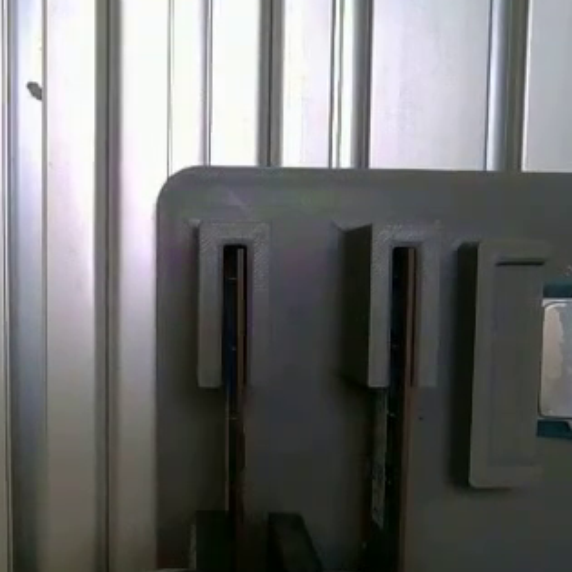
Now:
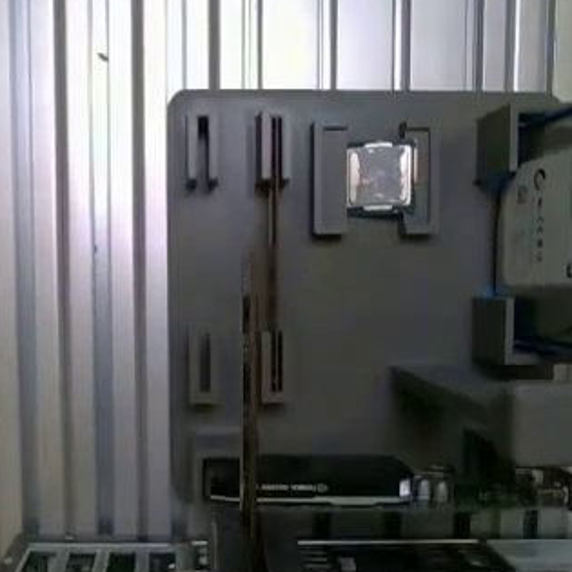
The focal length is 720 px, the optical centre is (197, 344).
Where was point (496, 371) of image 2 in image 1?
out of view
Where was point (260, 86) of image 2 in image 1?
[359, 159]
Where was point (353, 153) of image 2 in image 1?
[550, 309]
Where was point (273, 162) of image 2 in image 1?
[393, 338]
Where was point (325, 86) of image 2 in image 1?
[492, 162]
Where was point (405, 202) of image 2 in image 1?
out of view
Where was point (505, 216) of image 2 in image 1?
out of view
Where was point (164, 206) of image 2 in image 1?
[153, 401]
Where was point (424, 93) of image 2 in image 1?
out of view
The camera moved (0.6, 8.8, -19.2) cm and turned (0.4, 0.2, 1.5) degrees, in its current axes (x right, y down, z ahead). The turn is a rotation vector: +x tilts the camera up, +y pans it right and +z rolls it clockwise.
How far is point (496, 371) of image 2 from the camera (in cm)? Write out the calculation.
Match in image 1: out of view, so can't triangulate
Depth: about 38.0 cm
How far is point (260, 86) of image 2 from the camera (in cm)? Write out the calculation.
Match in image 1: (359, 159)
Lens distortion: small
With the camera's turn undone = (359, 159) rotated by (-0.4, -0.2, -1.5) degrees = (351, 160)
Disparity in x = 351 - 260 = 91 px
Pixels from centre = 351 - 197 = 154 px
Depth = (focal length * move right - pixels from centre * move ahead) / disparity = (720 * 0.6 - 154 * (-19.2)) / 91 = (432 - (-2956.8)) / 91 = 3388.8 / 91 = 37.2 cm
